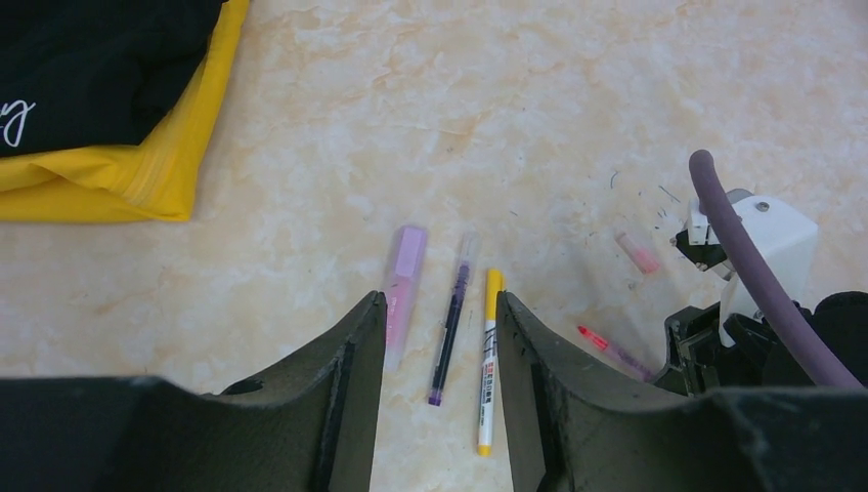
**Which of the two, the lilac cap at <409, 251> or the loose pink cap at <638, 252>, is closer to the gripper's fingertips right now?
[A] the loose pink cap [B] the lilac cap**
B

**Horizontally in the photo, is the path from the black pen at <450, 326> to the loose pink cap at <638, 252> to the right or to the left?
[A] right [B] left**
A

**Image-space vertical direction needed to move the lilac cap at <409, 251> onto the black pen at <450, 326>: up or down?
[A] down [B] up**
A

